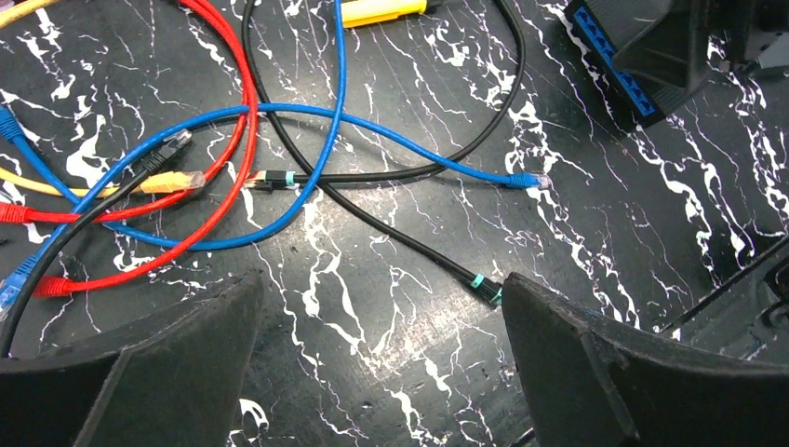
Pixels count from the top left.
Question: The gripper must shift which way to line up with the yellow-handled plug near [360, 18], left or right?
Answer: left

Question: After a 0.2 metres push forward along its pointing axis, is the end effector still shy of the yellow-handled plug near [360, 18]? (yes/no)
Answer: yes

